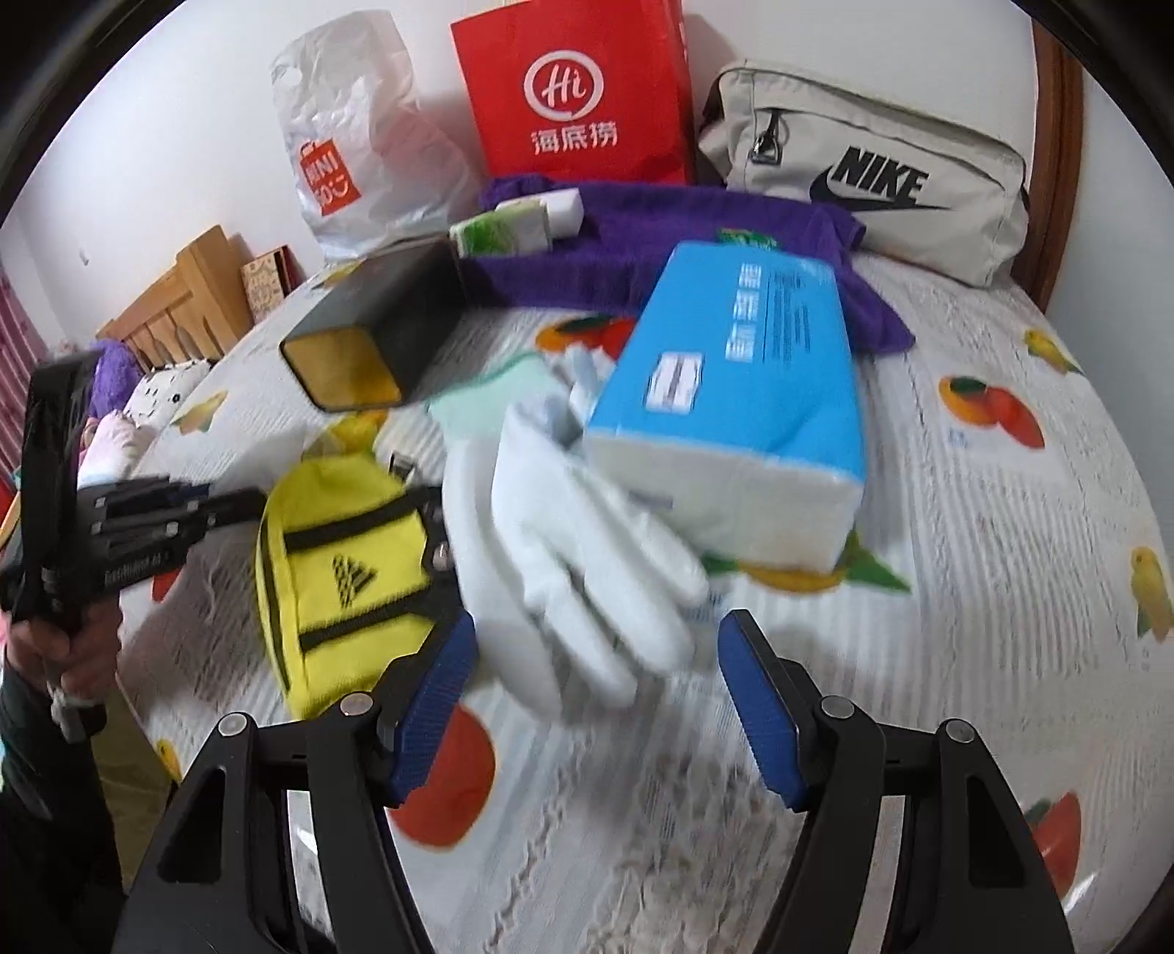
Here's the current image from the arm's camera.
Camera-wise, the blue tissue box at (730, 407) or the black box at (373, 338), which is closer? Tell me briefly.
The blue tissue box, by the look of it.

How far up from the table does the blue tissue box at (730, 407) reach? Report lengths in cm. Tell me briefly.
It stands 6.0 cm high.

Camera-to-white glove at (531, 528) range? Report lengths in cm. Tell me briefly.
About 14.3 cm.

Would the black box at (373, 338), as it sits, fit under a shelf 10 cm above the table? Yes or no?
Yes

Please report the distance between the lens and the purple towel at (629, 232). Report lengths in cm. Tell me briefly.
35.9 cm, roughly.

